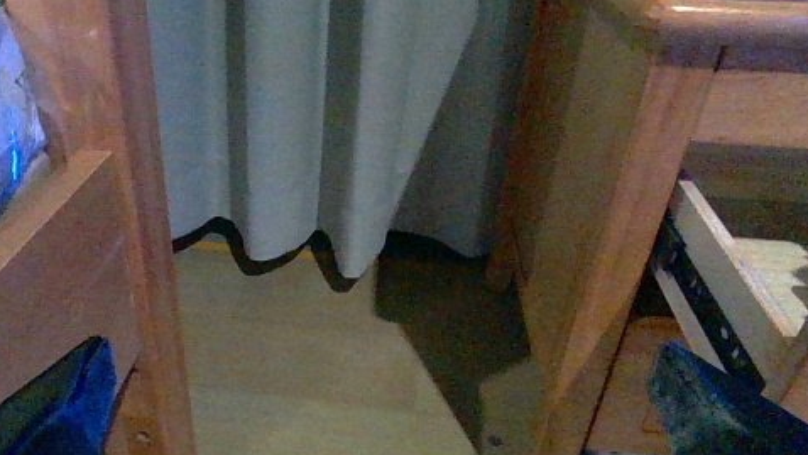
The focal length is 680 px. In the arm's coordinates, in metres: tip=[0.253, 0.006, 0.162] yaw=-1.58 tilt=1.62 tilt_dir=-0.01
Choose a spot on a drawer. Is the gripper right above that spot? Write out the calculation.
Drawer: at (776, 303)
Going straight down, the gripper lands: below the image
Offset right in the image: about 0.224 m
Offset up in the image: about 0.200 m
Image right, in the arm's axes = (cos(yaw), sin(yaw)) = (cos(-1.58), sin(-1.58)) = (-0.009, -1.000)
Image up, in the arm's axes = (-sin(yaw), cos(yaw)) = (1.000, -0.009)
Move = offset right * image right + offset up * image up = 0.224 * (-0.009, -1.000) + 0.200 * (1.000, -0.009) = (0.198, -0.226) m
New position = tip + move = (0.253, 0.006) + (0.198, -0.226) = (0.451, -0.220) m
Distance to move = sqrt(0.198^2 + (-0.226)^2) = 0.300 m
Lined up (within 0.02 m)? 0.300 >= 0.02, so no
